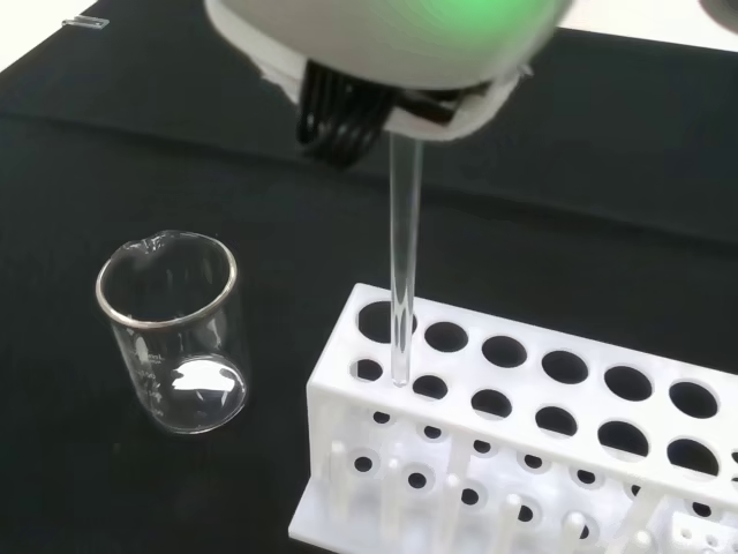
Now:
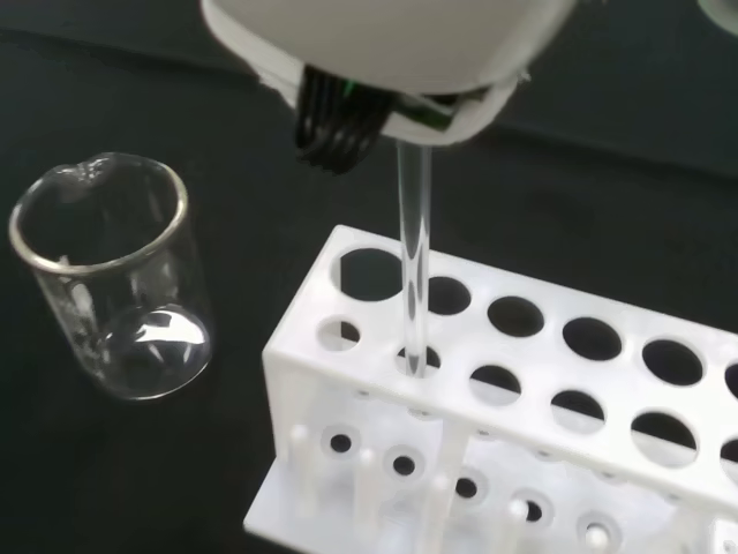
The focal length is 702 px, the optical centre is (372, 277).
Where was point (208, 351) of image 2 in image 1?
[244, 395]
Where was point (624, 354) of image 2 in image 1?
[590, 378]
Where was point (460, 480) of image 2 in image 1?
[465, 490]
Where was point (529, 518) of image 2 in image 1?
[523, 518]
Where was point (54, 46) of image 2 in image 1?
[89, 132]
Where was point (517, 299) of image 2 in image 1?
[504, 338]
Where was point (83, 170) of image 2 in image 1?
[147, 244]
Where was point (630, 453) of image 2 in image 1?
[598, 452]
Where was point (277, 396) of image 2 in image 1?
[315, 422]
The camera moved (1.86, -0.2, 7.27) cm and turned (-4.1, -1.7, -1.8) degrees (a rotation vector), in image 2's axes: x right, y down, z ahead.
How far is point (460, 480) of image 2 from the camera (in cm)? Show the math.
Match in image 1: (465, 490)
Lens distortion: small
Corrected for the turn = (465, 490) rotated by (4.1, 1.7, 1.8) degrees = (478, 440)
Parallax in y = 440 - 480 = -40 px
Pixels from centre = 440 - 277 = 163 px
Depth = (focal length * move down - pixels from centre * move ahead) / parallax = (702 * (-0.2) - 163 * 7.27) / (-40) = (-140.4 - 1185.01) / (-40) = -1325.41 / (-40) = 33.1 cm
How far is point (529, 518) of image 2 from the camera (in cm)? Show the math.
Match in image 1: (523, 518)
Lens distortion: small
Corrected for the turn = (523, 518) rotated by (4.1, 1.7, 1.8) degrees = (535, 469)
Parallax in y = 469 - 518 = -49 px
Pixels from centre = 469 - 277 = 192 px
Depth = (focal length * move down - pixels from centre * move ahead) / parallax = (702 * (-0.2) - 192 * 7.27) / (-49) = (-140.4 - 1395.84) / (-49) = -1536.24 / (-49) = 31.4 cm
